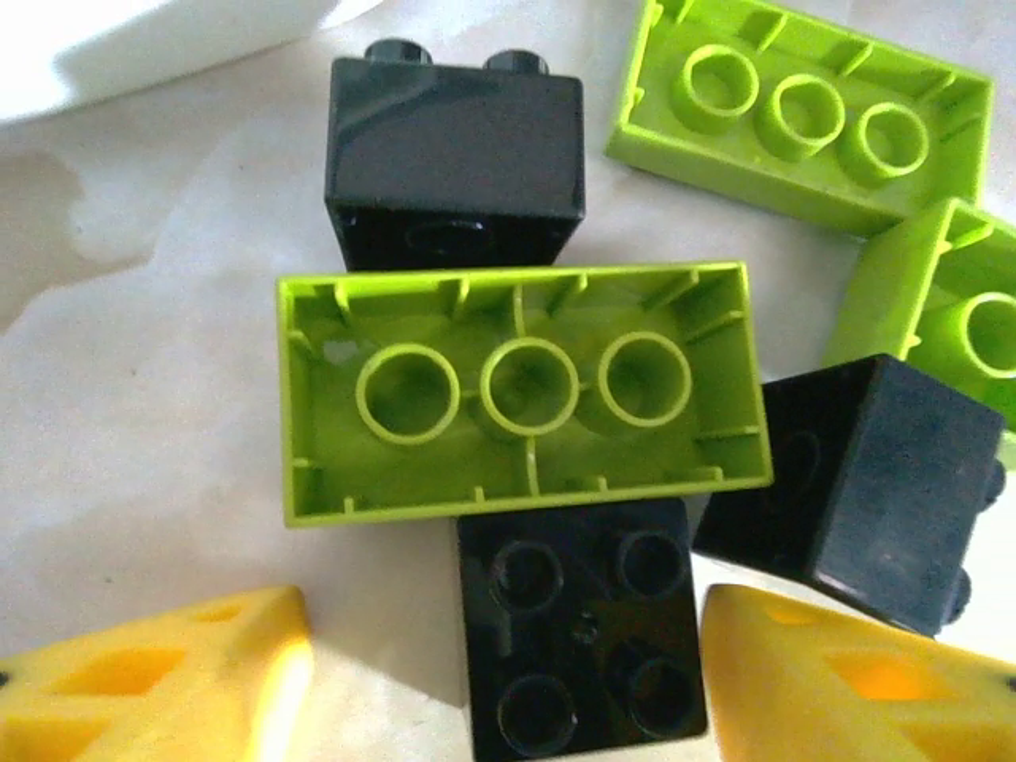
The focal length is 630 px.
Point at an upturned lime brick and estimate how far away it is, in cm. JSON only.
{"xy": [524, 389], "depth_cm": 9.4}
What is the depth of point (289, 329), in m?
0.079
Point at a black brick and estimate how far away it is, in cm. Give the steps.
Pixel: (580, 627)
Endpoints: (465, 641), (696, 621)
Apparent size = sqrt((696 - 465)^2 + (641 - 621)^2) = 232 px
Actual size: about 3.0 cm
Depth = focal length * actual size / apparent size = 630 * 3.0 / 232 = 8.1 cm
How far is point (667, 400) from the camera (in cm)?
8.8
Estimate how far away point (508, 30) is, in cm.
11.3
